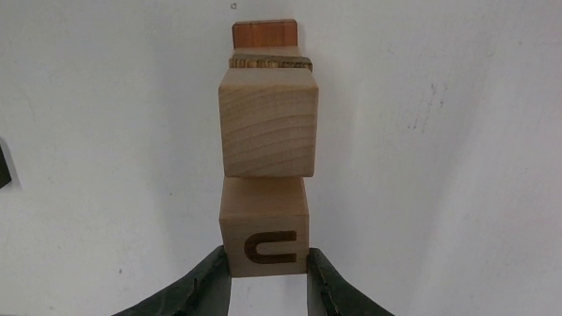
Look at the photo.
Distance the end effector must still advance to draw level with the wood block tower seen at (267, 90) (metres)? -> Still 0.014 m.
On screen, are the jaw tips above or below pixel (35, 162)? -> In the image, the jaw tips are below pixel (35, 162).
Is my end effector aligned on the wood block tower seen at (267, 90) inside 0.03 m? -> No.
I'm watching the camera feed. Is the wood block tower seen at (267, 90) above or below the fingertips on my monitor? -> In the image, the wood block tower seen at (267, 90) is above the fingertips.
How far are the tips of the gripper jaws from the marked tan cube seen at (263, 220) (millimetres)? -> It's 25 mm.
